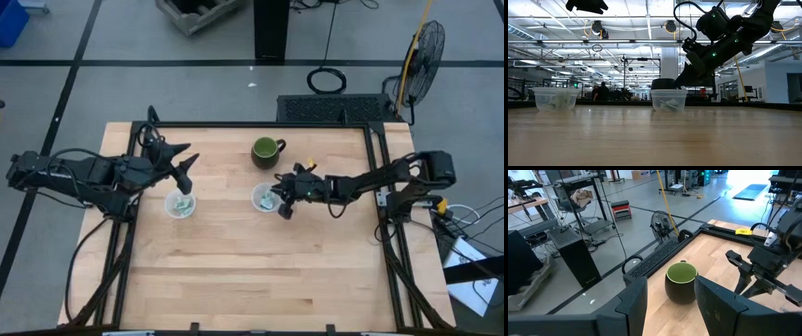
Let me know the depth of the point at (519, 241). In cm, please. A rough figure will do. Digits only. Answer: 171
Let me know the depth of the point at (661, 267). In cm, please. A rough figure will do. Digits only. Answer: 60
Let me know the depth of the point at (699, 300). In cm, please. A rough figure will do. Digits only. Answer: 10
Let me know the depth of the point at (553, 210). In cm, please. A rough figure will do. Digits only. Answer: 295
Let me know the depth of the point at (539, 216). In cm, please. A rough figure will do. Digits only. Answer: 241
